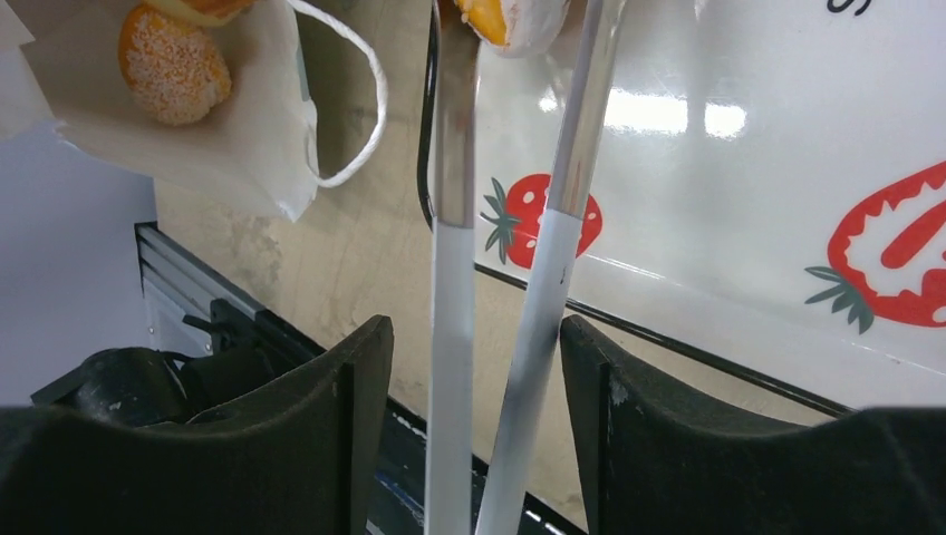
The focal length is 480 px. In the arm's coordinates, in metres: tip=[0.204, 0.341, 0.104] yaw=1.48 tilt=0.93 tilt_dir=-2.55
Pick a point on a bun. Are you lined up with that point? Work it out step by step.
Bun: at (175, 73)
Going straight down, the gripper lands at: (603, 276)
Gap right in the picture ≈ -0.245 m
Gap up in the picture ≈ 0.104 m
Picture right, in the arm's axes = (cos(yaw), sin(yaw)) = (cos(1.48), sin(1.48)) = (0.091, 0.996)
Picture up, in the arm's axes = (-sin(yaw), cos(yaw)) = (-0.996, 0.091)
Move = gap right · picture right + gap up · picture up = -0.245 · (0.091, 0.996) + 0.104 · (-0.996, 0.091) = (-0.126, -0.235) m
Goal = tip + move = (0.204, 0.341) + (-0.126, -0.235) = (0.078, 0.106) m
Distance to move = √((-0.126)² + (-0.235)²) = 0.267 m
Lined up (within 0.02 m)? 0.267 ≥ 0.02, so no
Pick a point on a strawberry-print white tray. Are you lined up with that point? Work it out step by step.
Strawberry-print white tray: at (763, 247)
Going straight down, the gripper lands at: (603, 276)
Gap right in the picture ≈ 0.062 m
Gap up in the picture ≈ 0.019 m
Picture right, in the arm's axes = (cos(yaw), sin(yaw)) = (cos(1.48), sin(1.48)) = (0.091, 0.996)
Picture up, in the arm's axes = (-sin(yaw), cos(yaw)) = (-0.996, 0.091)
Move = gap right · picture right + gap up · picture up = 0.062 · (0.091, 0.996) + 0.019 · (-0.996, 0.091) = (-0.013, 0.063) m
Goal = tip + move = (0.204, 0.341) + (-0.013, 0.063) = (0.191, 0.404) m
Distance to move = √((-0.013)² + 0.063²) = 0.064 m
Lined up (within 0.02 m)? 0.064 ≥ 0.02, so no
